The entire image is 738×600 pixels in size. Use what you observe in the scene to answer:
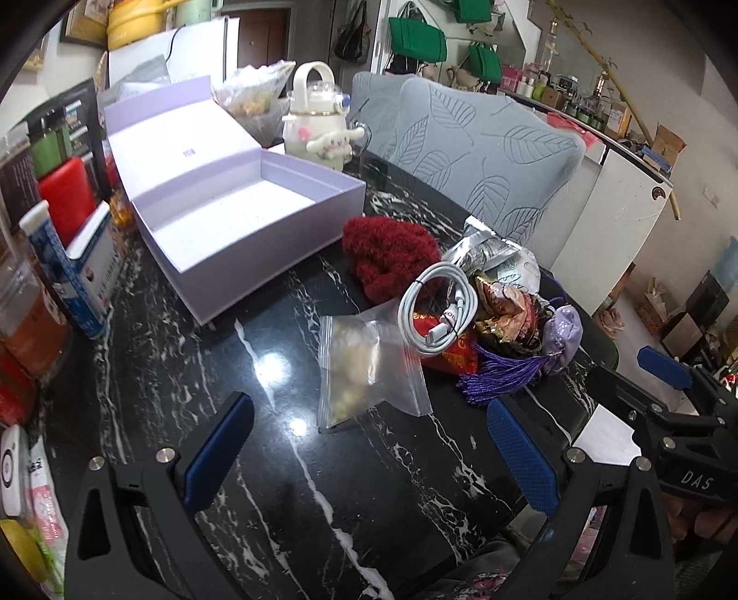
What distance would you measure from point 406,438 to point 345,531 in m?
0.075

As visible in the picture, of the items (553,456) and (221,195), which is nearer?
(553,456)

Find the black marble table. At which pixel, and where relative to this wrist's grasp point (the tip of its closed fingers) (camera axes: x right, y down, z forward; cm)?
(258, 462), offset (-6.9, 6.1, 2.2)

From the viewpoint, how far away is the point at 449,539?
0.129 m

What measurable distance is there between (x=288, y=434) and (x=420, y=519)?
10.2 cm

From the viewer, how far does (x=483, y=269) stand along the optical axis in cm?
23.8

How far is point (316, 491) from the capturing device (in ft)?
0.477

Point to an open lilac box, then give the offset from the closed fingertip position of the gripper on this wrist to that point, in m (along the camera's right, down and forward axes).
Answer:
[230, 208], offset (-0.188, -0.177, 0.208)

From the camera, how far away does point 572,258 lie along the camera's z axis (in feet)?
4.229

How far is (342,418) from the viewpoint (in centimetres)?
17.6

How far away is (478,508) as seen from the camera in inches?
5.64

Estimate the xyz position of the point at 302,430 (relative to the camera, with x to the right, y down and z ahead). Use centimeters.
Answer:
(-4.3, 7.8, 17.2)

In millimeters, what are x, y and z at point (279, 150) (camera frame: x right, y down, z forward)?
(-162, -298, 444)

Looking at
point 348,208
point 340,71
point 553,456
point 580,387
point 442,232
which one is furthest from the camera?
point 340,71

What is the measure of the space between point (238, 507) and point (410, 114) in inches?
28.15

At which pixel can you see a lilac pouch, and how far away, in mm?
(560,337), 189 mm

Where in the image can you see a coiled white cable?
(438,314)

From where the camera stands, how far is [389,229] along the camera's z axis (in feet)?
0.687

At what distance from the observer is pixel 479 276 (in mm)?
226

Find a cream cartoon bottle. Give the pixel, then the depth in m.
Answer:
(318, 125), 0.325 m

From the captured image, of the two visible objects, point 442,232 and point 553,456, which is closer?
point 553,456

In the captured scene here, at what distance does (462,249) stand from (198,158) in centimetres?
37.9

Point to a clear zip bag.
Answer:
(369, 365)
